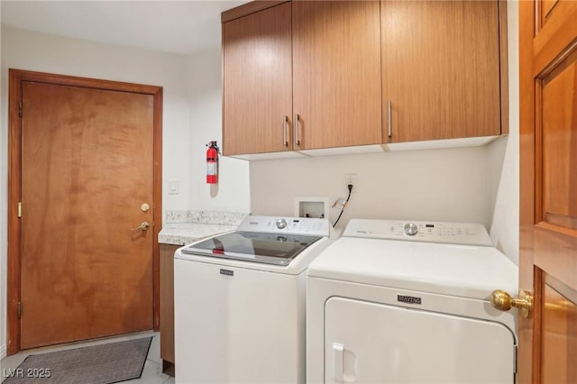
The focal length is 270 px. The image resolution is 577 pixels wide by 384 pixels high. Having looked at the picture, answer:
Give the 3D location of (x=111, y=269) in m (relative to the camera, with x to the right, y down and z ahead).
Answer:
(-1.47, 0.64, 2.23)

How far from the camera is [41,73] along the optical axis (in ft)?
6.72

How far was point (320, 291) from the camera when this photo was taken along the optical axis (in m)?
1.05

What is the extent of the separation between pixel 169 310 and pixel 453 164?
6.46 feet

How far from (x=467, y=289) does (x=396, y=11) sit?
128 centimetres

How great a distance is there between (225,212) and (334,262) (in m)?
1.37

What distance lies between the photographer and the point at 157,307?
2318mm

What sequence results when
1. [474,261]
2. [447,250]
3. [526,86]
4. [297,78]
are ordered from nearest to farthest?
[526,86]
[474,261]
[447,250]
[297,78]

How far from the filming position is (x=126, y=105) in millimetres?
2273

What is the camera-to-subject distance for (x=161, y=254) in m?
1.80

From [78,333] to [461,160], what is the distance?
303cm

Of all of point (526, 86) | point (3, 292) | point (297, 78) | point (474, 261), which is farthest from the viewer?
point (3, 292)

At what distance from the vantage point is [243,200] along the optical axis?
2174mm

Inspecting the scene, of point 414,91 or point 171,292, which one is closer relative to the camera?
point 414,91

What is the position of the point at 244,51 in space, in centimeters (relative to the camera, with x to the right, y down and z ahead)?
(-27, -87, 168)

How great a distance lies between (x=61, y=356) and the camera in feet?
6.57

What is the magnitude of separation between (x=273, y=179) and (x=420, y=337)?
4.55ft

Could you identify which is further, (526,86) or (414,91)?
(414,91)

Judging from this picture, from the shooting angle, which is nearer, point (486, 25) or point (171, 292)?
point (486, 25)

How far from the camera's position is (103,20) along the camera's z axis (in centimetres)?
190

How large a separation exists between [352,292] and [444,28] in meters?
1.24

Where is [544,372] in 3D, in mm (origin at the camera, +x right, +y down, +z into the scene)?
(561, 395, 590)

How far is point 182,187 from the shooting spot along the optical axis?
2.41 metres
